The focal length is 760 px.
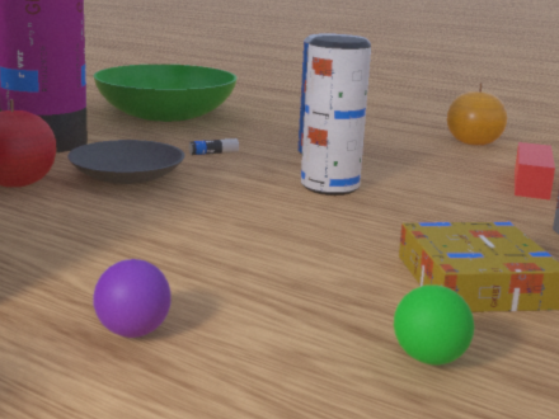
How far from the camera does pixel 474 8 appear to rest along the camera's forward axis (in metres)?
2.658

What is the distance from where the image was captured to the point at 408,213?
637mm

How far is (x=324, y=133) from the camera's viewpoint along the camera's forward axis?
65.0cm

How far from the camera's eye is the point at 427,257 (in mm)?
492

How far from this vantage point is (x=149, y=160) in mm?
725

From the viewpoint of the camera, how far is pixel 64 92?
741 mm

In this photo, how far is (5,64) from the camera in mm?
726

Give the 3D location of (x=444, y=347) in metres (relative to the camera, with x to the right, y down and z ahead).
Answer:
(0.083, 0.070, 0.395)

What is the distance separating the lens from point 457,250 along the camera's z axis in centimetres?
49.7

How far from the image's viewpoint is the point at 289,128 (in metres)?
0.894
